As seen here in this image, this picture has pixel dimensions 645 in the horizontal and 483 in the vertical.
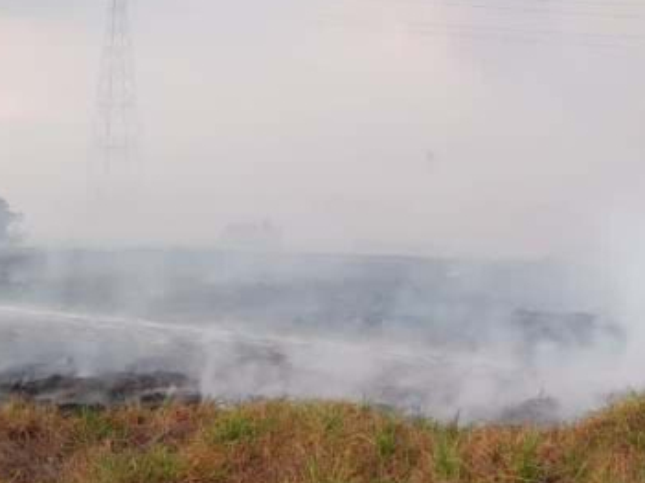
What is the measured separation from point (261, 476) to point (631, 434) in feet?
10.7

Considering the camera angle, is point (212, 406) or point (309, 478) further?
point (212, 406)

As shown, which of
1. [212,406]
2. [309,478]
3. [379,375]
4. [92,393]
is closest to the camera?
[309,478]

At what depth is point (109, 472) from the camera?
261 inches

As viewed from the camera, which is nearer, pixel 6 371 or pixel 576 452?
pixel 576 452

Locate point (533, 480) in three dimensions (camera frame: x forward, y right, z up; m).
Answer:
(6.51, 1.31, -1.56)

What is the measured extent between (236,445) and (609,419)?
3.44m

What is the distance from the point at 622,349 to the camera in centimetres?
3089

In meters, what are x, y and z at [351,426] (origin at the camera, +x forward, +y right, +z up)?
(7.90, 0.20, -1.52)

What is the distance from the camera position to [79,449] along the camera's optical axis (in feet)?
26.3

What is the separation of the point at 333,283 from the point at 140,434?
5009 centimetres

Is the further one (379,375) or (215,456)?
(379,375)

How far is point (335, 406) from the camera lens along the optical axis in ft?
29.7

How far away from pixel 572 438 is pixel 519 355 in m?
17.9

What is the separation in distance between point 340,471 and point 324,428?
1233 mm

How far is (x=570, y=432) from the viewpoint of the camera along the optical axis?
27.7 ft

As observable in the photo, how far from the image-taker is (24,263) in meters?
71.8

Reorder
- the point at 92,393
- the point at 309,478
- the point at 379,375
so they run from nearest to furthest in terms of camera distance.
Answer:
the point at 309,478 < the point at 92,393 < the point at 379,375

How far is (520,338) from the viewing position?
30.6m

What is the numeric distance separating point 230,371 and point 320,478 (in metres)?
10.4

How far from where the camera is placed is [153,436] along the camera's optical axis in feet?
28.0

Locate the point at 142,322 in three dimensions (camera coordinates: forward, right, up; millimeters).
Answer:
(25339, -4935, -2236)

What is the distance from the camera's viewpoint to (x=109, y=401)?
12.6 meters
